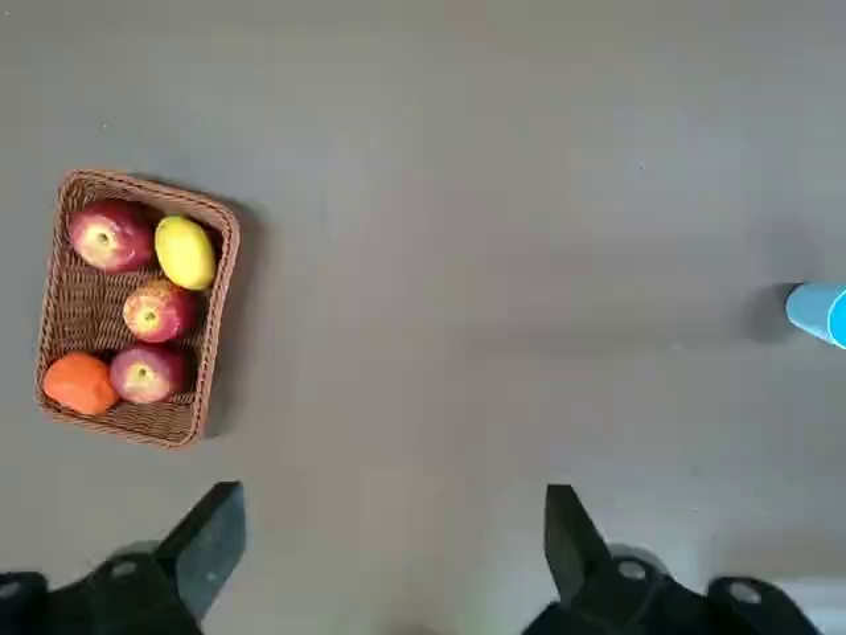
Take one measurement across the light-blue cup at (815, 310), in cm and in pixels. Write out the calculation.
True span ≈ 6.1 cm
Opposite edges: (815, 283), (815, 335)
Span in the image = 335 - 283 = 52 px
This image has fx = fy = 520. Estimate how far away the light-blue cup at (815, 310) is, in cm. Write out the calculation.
Distance = focal length * true span / span in the image = 520 * 6.1 / 52 = 61.0 cm
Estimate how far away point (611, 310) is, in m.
0.637
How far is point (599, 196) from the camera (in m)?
0.609
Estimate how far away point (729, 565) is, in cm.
71.3
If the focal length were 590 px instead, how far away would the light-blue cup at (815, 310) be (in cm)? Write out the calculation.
Distance = focal length * true span / span in the image = 590 * 6.1 / 52 = 69.2 cm
